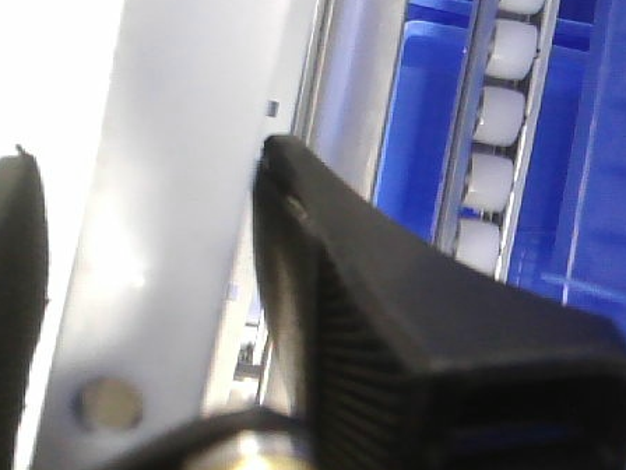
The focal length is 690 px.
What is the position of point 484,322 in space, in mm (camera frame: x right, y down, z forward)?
(16, 8, 65)

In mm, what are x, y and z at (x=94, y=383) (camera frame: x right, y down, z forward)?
(-24, 16, 76)

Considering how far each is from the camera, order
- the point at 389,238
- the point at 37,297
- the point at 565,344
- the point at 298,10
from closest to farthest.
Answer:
the point at 565,344
the point at 389,238
the point at 37,297
the point at 298,10

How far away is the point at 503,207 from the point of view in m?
0.344

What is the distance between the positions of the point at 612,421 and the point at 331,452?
0.105ft

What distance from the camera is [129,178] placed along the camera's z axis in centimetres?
8.0

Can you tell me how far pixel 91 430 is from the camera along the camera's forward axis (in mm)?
76

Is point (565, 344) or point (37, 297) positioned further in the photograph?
point (37, 297)

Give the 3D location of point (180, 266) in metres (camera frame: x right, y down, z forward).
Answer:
(-0.015, 0.004, 0.079)

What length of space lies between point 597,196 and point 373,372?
0.256 metres

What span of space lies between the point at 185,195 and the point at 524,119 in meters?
0.286

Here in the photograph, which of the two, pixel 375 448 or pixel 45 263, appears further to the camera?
pixel 45 263

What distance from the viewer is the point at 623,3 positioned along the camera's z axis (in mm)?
298

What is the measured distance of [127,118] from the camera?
0.080 meters

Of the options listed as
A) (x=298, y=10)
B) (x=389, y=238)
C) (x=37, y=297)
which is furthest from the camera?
(x=298, y=10)

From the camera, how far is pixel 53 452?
0.243ft

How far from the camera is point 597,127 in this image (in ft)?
0.980

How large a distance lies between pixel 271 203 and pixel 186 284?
0.035 meters

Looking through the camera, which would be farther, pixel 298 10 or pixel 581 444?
pixel 298 10

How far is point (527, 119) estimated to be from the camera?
33.6 centimetres

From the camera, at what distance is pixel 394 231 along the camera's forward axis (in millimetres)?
90

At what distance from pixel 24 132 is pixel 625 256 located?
246mm
